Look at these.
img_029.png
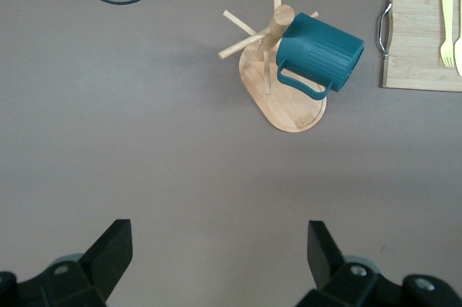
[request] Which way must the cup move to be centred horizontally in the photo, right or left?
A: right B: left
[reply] B: left
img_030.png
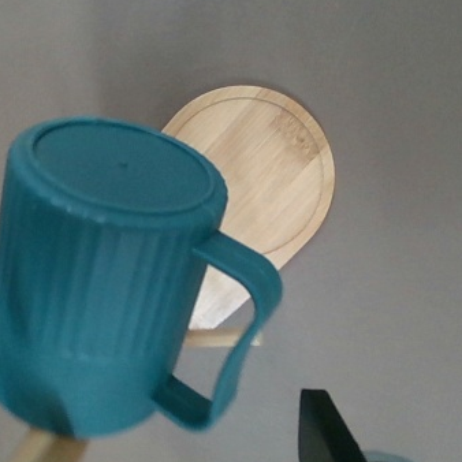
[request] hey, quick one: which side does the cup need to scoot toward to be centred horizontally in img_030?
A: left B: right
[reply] B: right
